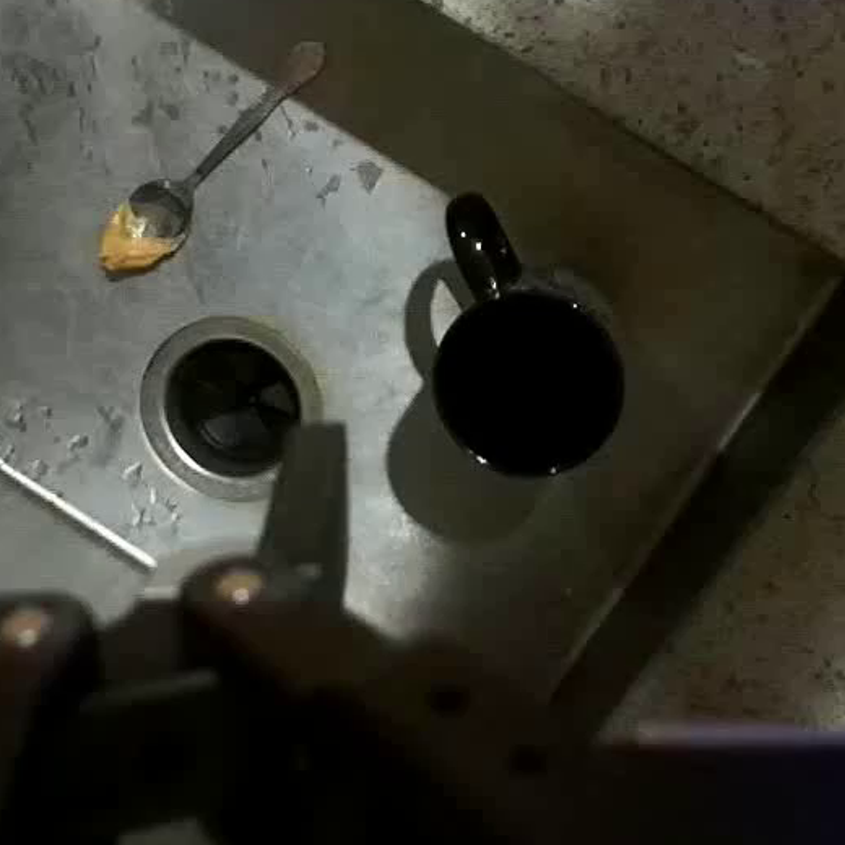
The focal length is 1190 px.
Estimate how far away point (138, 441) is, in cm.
74.1
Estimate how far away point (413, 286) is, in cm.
69.8
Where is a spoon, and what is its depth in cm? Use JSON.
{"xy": [202, 168], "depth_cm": 70.3}
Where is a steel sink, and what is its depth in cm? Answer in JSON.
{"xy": [39, 135], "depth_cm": 71.9}
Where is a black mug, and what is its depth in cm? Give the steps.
Location: (530, 379)
Endpoints: (437, 415), (563, 286)
Apparent span = √((563 − 437)² + (415 − 286)²) = 180 px
True span ≈ 8.2 cm
Depth = focal length × true span / apparent span = 1190 × 8.2 / 180 = 54.2 cm
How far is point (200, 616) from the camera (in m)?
0.111
